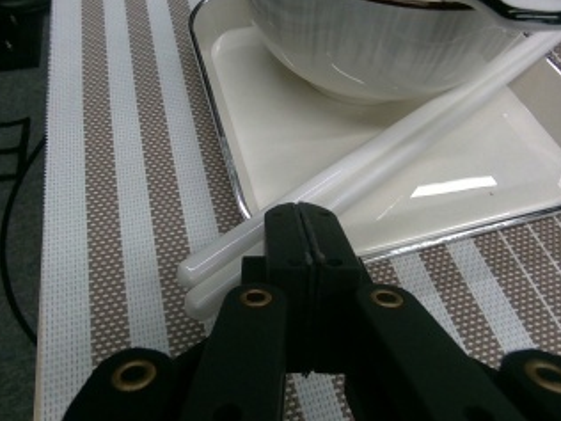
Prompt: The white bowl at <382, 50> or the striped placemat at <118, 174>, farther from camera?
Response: the striped placemat

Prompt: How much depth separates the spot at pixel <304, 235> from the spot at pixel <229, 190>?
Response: about 0.061 m

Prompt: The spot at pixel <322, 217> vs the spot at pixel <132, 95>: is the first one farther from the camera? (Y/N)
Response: N

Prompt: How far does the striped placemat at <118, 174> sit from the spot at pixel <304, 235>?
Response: about 0.093 m

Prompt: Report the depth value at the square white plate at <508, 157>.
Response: about 0.168 m

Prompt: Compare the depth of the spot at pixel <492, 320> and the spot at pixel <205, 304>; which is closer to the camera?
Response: the spot at pixel <205, 304>

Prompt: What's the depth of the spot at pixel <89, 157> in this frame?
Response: about 0.152 m

